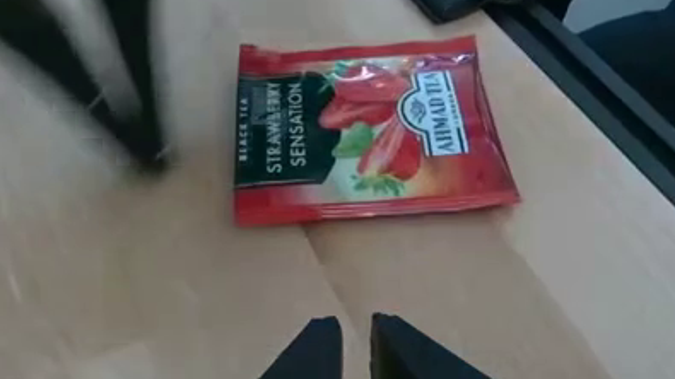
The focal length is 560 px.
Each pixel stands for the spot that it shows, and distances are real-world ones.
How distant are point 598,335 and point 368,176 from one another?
7.1 centimetres

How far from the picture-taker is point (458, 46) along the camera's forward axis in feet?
0.63

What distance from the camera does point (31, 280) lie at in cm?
14.3

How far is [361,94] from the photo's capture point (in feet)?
0.59

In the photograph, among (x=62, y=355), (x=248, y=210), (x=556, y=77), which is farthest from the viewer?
(x=556, y=77)

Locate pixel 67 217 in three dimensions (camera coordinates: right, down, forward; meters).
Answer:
(-0.079, 0.008, 0.155)

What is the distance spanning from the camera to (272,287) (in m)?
0.14

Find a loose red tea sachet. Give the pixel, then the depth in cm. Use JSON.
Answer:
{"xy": [366, 128], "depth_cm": 17.0}

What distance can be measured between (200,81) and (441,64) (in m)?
0.08

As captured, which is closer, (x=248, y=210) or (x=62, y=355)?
(x=62, y=355)

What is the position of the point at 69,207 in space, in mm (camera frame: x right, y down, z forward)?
(-79, 5, 157)

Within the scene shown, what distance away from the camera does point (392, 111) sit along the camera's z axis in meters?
0.17

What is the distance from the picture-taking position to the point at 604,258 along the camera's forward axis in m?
0.14

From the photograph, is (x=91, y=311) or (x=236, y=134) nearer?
(x=91, y=311)

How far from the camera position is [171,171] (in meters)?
0.16

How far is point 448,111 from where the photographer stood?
0.17 metres

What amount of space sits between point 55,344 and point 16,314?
1.5 cm
